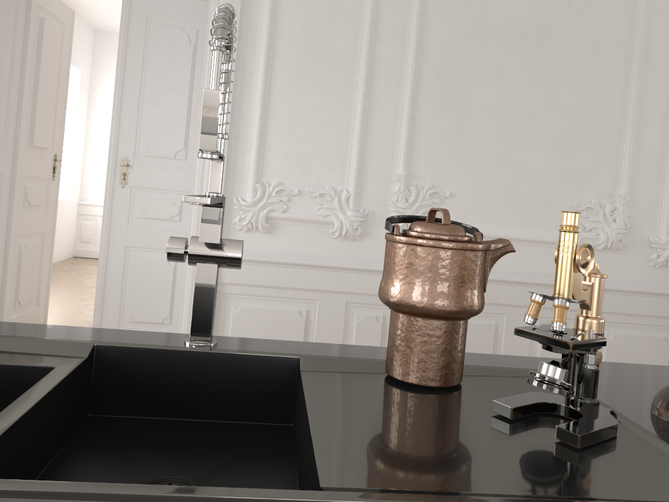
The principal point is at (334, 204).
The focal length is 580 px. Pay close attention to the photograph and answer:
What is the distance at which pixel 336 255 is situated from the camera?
136 inches

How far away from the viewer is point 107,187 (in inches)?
151

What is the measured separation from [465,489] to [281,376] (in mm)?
455

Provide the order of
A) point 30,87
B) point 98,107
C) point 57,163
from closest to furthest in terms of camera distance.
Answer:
point 30,87
point 57,163
point 98,107

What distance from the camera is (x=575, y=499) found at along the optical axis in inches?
22.8

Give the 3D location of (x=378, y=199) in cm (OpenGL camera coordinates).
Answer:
(26, 3, -346)

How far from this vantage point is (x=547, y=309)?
11.8 ft

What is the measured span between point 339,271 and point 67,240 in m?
5.85

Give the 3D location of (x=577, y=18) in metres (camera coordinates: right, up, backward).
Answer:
(1.51, 1.15, -3.58)

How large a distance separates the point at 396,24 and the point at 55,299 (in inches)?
158

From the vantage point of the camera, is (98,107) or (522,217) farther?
(98,107)

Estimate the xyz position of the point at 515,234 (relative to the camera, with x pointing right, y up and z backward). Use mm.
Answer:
(1106, -185, -3537)

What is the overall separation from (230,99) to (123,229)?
124cm

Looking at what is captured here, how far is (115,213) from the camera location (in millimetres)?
3843

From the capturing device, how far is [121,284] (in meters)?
3.85

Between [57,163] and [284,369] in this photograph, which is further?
[57,163]

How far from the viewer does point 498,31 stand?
353 cm

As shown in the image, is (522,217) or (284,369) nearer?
(284,369)

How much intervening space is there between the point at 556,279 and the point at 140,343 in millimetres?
684

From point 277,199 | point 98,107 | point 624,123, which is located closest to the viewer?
point 277,199

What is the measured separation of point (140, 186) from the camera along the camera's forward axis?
386 cm

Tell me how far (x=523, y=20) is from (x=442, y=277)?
10.2 ft

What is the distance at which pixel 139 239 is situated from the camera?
3.86m
